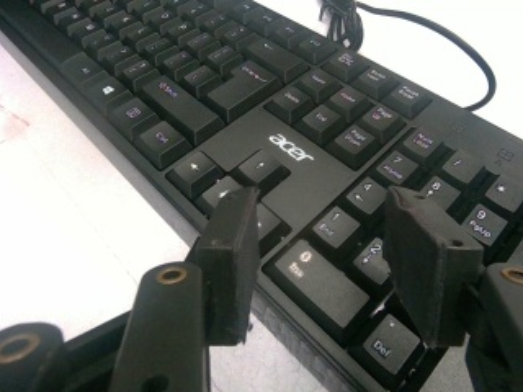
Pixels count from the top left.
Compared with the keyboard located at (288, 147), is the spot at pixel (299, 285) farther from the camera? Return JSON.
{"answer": false}
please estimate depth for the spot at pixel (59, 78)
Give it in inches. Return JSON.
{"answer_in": 7.9}
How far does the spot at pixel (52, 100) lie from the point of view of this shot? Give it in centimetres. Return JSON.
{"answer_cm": 21.2}
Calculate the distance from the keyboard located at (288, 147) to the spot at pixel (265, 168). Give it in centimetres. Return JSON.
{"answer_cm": 1.7}
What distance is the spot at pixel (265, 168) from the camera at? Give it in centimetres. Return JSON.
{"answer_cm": 14.6}
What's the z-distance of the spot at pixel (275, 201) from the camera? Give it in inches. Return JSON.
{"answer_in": 5.5}
